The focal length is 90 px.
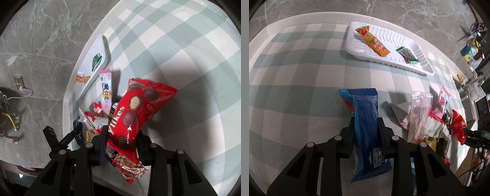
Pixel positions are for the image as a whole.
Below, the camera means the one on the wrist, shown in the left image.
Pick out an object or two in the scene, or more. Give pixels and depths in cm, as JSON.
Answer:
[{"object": "red chocolate-ball bag", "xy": [135, 108], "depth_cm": 9.7}, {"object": "red-and-white heart-print packet", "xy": [129, 168], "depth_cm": 13.9}, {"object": "pink cartoon packet", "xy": [106, 92], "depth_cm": 19.5}]

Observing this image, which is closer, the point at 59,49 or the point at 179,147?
the point at 179,147

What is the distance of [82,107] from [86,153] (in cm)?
37.8

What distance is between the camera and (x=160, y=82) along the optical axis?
0.133m

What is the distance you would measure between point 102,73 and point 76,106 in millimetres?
372

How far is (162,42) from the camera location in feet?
0.421

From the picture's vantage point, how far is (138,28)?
172 millimetres

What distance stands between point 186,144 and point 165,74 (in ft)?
0.355

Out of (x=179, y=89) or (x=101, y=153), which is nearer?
(x=101, y=153)

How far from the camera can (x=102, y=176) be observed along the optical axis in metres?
0.228

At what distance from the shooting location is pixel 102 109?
21.9 cm

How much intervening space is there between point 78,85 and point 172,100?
0.422 meters

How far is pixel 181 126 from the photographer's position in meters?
0.101

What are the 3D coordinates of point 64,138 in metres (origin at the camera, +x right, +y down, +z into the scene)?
(-0.189, 0.117, 0.257)

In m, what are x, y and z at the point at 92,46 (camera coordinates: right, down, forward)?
(-0.127, -0.260, 0.347)

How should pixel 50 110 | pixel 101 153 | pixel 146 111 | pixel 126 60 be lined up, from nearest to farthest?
pixel 101 153, pixel 146 111, pixel 126 60, pixel 50 110

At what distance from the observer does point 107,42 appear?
0.967 ft

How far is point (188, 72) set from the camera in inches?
3.79
